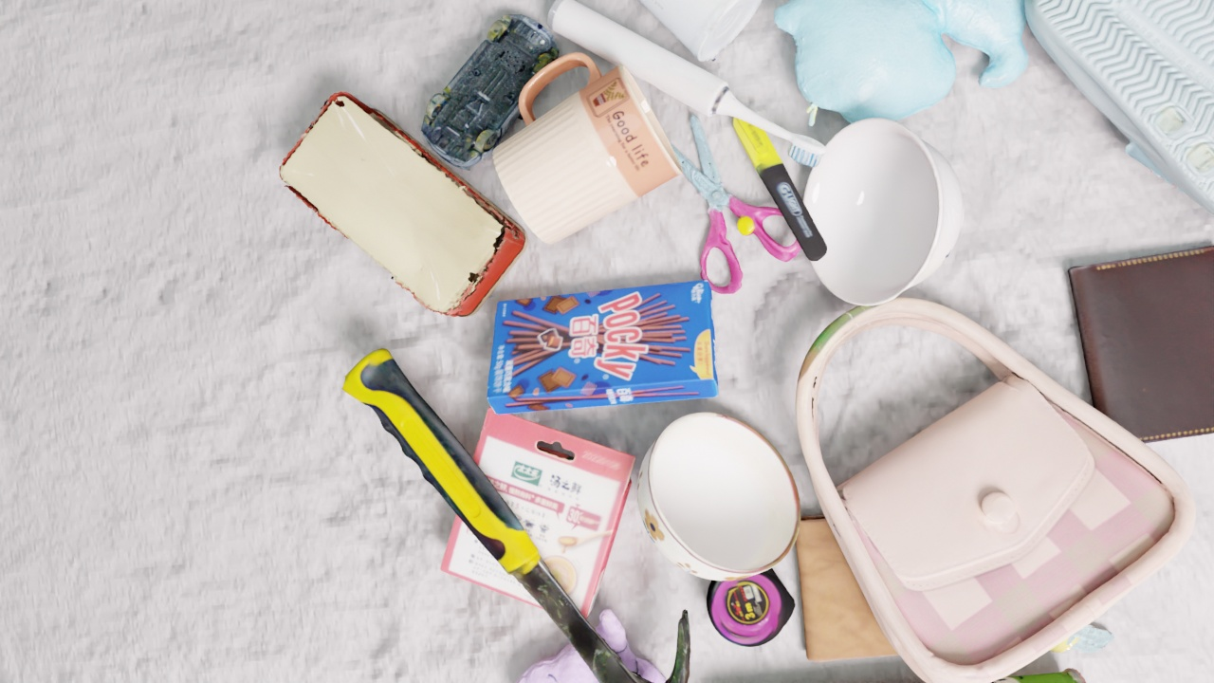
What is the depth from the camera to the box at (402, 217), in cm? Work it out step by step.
Opposite edges: (306, 128), (495, 283)
Actual size across the view ≈ 17.6 cm
Size in pixels = sqrt((495 - 306)^2 + (283 - 128)^2) = 244 px
Focal length ≈ 870 px
Depth = focal length * actual size / size in pixels = 870 * 17.6 / 244 = 62.8 cm
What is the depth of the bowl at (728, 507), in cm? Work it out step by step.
Opposite edges: (717, 413), (717, 581)
Actual size across the view ≈ 11.4 cm
Size in pixels = 581 - 413 = 168 px
Depth = focal length * actual size / size in pixels = 870 * 11.4 / 168 = 59.0 cm
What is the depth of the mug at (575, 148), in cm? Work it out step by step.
Opposite edges: (500, 183), (647, 101)
Actual size across the view ≈ 11.6 cm
Size in pixels = sqrt((647 - 500)^2 + (183 - 101)^2) = 168 px
Depth = focal length * actual size / size in pixels = 870 * 11.6 / 168 = 60.1 cm
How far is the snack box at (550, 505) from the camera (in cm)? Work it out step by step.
Opposite edges: (566, 433), (513, 598)
Actual size across the view ≈ 12.6 cm
Size in pixels = sqrt((566 - 513)^2 + (598 - 433)^2) = 173 px
Depth = focal length * actual size / size in pixels = 870 * 12.6 / 173 = 63.4 cm
